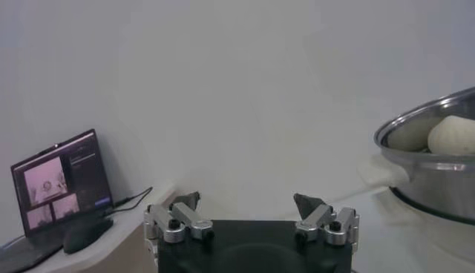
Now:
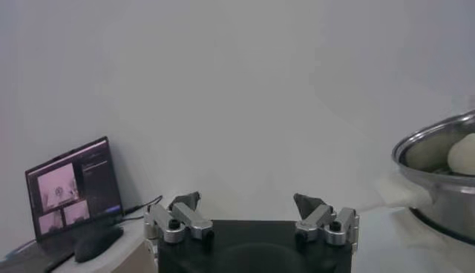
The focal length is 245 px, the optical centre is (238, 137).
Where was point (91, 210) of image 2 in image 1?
[81, 203]
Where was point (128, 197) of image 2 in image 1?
[117, 190]
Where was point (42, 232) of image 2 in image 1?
[31, 227]
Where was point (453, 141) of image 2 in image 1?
[432, 124]
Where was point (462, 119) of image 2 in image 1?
[440, 103]
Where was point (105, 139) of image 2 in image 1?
[93, 132]
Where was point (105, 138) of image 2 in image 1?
[92, 130]
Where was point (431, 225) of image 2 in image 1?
[409, 203]
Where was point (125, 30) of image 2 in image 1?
[109, 20]
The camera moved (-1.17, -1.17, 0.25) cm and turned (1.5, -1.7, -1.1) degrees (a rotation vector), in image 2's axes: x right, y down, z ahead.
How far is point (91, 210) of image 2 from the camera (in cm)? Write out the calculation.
Same point in image 1: (81, 203)
Lens distortion: small
Without the rotation = (81, 203) rotated by (-1.5, 1.7, 1.1) degrees = (89, 206)
Disparity in y = 206 − 210 = -4 px, too small to triangulate
Depth ≈ 74.1 cm
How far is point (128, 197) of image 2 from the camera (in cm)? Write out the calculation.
Same point in image 1: (117, 190)
Lens distortion: small
Without the rotation = (117, 190) rotated by (-1.5, 1.7, 1.1) degrees = (124, 194)
Disparity in x = 124 − 128 = -4 px, too small to triangulate
Depth ≈ 78.4 cm
